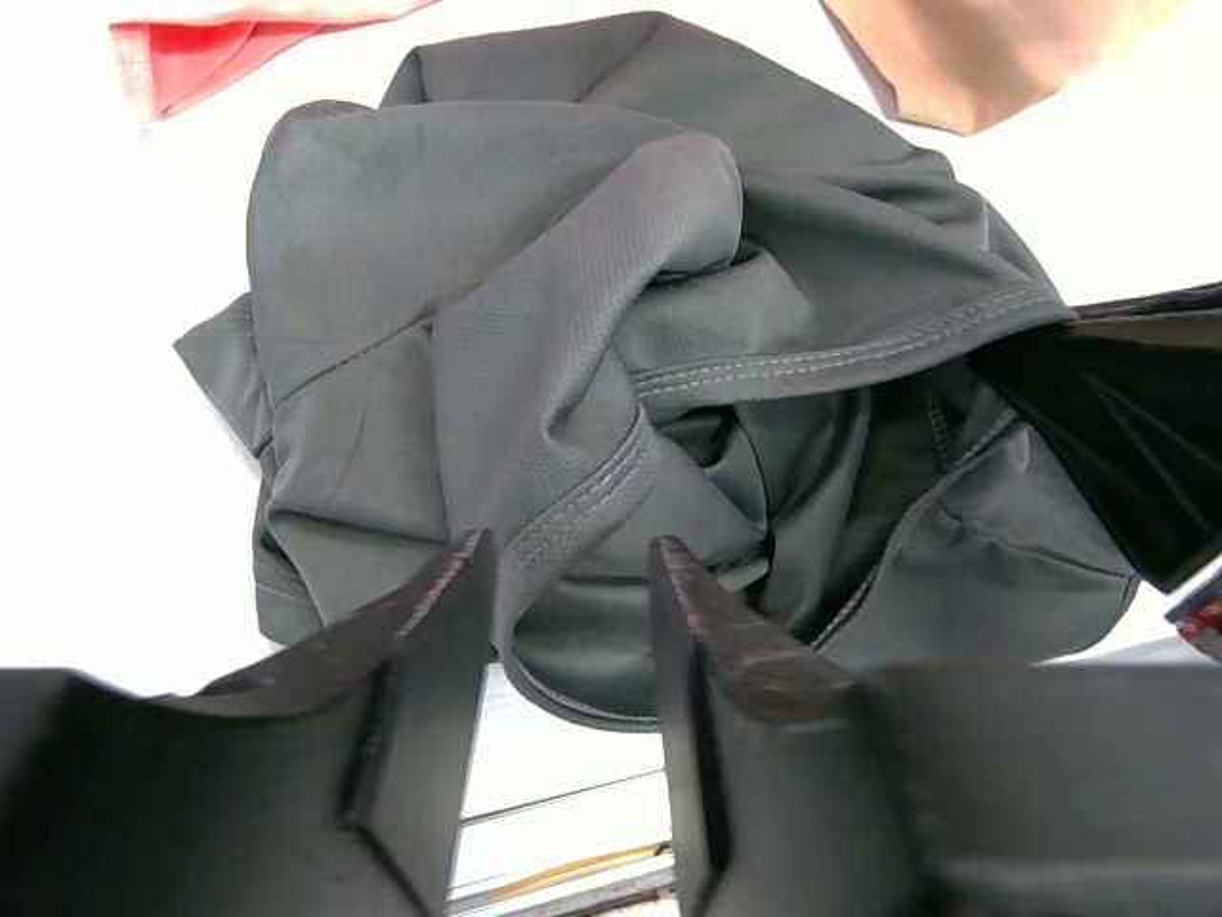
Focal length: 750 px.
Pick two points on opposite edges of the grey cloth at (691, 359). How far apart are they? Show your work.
Real size: about 22.7 cm
Endpoints: (242, 438), (1057, 296)
Apparent size = sqrt((1057 - 242)^2 + (438 - 296)^2) = 827 px
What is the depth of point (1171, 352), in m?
0.155
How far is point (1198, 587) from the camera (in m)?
0.170
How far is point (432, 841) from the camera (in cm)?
9.5
